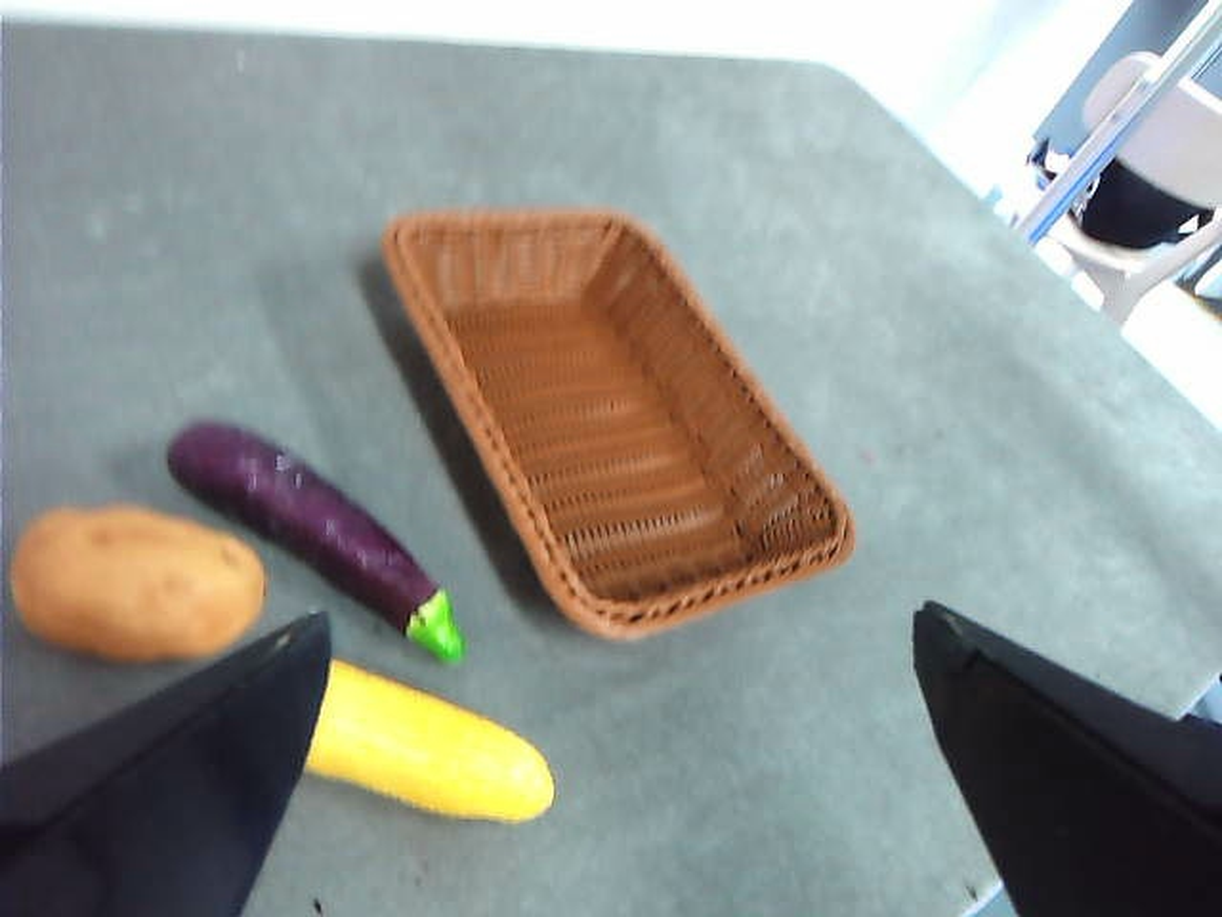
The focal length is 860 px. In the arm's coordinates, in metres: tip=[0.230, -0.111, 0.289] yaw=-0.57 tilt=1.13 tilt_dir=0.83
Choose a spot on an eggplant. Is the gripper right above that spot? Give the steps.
Eggplant: at (304, 518)
Going straight down, the gripper lands: below the picture
Error right in the picture ≈ -0.074 m
Error up in the picture ≈ 0.183 m
Picture right, in the arm's axes = (cos(yaw), sin(yaw)) = (cos(-0.57), sin(-0.57)) = (0.842, -0.540)
Picture up, in the arm's axes = (-sin(yaw), cos(yaw)) = (0.540, 0.842)
Move = error right × picture right + error up × picture up = -0.074 × (0.842, -0.540) + 0.183 × (0.540, 0.842) = (0.037, 0.194) m
Target = tip + move = (0.230, -0.111) + (0.037, 0.194) = (0.267, 0.083) m
Distance to move = √(0.037² + 0.194²) = 0.197 m
Lined up (within 0.02 m)? 0.197 ≥ 0.02, so no
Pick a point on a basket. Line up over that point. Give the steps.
Basket: at (611, 411)
Going straight down, the gripper lands: below the picture
Error right in the picture ≈ 0.083 m
Error up in the picture ≈ 0.335 m
Picture right, in the arm's axes = (cos(yaw), sin(yaw)) = (cos(-0.57), sin(-0.57)) = (0.842, -0.540)
Picture up, in the arm's axes = (-sin(yaw), cos(yaw)) = (0.540, 0.842)
Move = error right × picture right + error up × picture up = 0.083 × (0.842, -0.540) + 0.335 × (0.540, 0.842) = (0.251, 0.237) m
Target = tip + move = (0.230, -0.111) + (0.251, 0.237) = (0.481, 0.126) m
Distance to move = √(0.251² + 0.237²) = 0.345 m
Lined up already (within 0.02 m)? 0.345 ≥ 0.02, so no
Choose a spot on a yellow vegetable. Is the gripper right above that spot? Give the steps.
Yellow vegetable: at (432, 751)
Going straight down, the gripper lands: below the picture
Error right in the picture ≈ -0.001 m
Error up in the picture ≈ 0.081 m
Picture right, in the arm's axes = (cos(yaw), sin(yaw)) = (cos(-0.57), sin(-0.57)) = (0.842, -0.540)
Picture up, in the arm's axes = (-sin(yaw), cos(yaw)) = (0.540, 0.842)
Move = error right × picture right + error up × picture up = -0.001 × (0.842, -0.540) + 0.081 × (0.540, 0.842) = (0.043, 0.069) m
Target = tip + move = (0.230, -0.111) + (0.043, 0.069) = (0.273, -0.042) m
Distance to move = √(0.043² + 0.069²) = 0.081 m
Lined up (within 0.02 m)? 0.081 ≥ 0.02, so no
